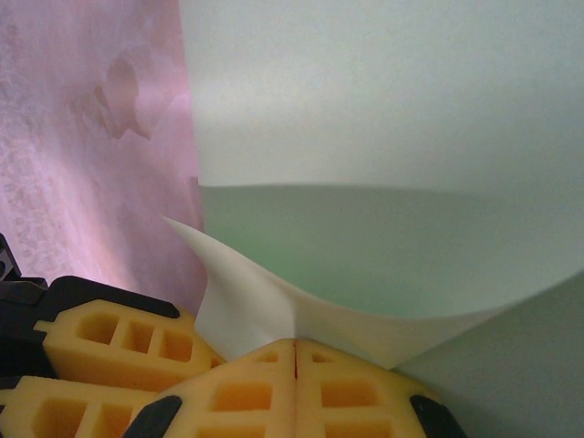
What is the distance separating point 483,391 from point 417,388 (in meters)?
0.01

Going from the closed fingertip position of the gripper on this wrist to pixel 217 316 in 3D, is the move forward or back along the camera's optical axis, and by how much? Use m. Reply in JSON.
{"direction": "forward", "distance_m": 0.020}

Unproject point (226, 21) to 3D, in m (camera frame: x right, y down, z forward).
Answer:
(-0.015, -0.046, 0.081)

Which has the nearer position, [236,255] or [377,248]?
[377,248]

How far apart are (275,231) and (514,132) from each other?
0.177 feet

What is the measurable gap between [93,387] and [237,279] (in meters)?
0.04

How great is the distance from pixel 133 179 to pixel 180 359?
0.07 m

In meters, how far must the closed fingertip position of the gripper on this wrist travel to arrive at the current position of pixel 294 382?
0.03

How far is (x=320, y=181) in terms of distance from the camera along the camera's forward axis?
0.240ft

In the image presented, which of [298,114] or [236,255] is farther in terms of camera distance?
[236,255]

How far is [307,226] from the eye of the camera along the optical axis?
0.260 feet

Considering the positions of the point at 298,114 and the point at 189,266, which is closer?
the point at 298,114

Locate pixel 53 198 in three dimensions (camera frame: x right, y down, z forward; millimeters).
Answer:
(-160, -16, 238)

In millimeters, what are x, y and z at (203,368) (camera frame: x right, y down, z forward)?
(-27, 44, 109)

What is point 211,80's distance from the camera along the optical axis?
9.1cm

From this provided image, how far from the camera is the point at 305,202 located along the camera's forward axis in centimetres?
7.8

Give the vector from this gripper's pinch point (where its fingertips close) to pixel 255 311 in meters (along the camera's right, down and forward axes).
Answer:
(-0.011, -0.011, 0.007)

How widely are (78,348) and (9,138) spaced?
0.28m

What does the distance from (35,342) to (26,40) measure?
0.18 metres

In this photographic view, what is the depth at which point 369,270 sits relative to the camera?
71 millimetres

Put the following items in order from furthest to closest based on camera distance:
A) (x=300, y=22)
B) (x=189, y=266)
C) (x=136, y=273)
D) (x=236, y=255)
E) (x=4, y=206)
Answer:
1. (x=4, y=206)
2. (x=136, y=273)
3. (x=189, y=266)
4. (x=236, y=255)
5. (x=300, y=22)

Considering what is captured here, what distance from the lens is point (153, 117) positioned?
0.382ft

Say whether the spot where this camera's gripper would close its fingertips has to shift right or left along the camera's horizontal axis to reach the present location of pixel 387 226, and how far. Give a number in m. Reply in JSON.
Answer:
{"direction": "right", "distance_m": 0.017}

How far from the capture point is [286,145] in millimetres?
77

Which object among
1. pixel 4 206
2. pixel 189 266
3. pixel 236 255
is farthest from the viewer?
pixel 4 206

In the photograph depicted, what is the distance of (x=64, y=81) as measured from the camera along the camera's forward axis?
0.17 m

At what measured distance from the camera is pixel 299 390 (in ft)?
0.22
